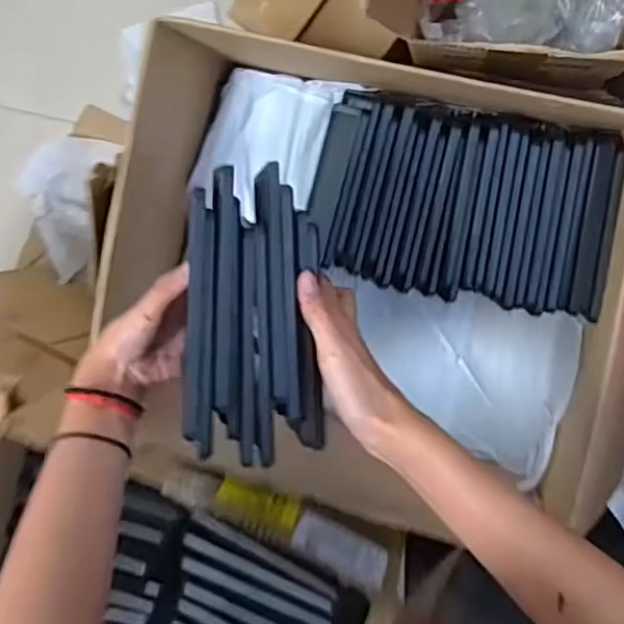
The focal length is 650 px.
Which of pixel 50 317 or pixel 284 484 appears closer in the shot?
pixel 284 484

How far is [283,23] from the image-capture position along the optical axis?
814 millimetres

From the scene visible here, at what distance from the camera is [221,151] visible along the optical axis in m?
0.733

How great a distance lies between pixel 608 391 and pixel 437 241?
0.198 m

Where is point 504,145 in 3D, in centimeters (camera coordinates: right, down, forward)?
(18.0, -15.8, 56.8)

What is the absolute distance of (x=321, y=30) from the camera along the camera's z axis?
80.3 centimetres

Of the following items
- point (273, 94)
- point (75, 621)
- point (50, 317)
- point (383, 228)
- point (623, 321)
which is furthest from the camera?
point (50, 317)

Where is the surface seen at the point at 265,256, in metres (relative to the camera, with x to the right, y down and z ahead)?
(-0.029, -0.042, 0.440)

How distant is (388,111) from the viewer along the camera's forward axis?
592 millimetres

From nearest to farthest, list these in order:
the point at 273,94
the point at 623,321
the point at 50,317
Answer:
1. the point at 623,321
2. the point at 273,94
3. the point at 50,317

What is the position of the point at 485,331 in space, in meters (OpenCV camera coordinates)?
(0.196, 0.014, 0.727)

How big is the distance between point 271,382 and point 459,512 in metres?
0.143

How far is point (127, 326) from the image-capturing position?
1.657 ft

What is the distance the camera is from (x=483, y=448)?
74.1 centimetres

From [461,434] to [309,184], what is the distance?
0.330 m

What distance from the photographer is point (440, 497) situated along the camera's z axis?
409 mm

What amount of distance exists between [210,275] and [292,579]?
34.8 centimetres

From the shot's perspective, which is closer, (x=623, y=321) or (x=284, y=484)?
(x=623, y=321)

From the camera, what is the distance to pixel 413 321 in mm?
751

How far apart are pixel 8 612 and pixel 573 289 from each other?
1.571 ft

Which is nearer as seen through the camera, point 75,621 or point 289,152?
point 75,621

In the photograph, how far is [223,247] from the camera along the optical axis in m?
0.431

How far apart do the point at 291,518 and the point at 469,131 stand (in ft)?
1.239
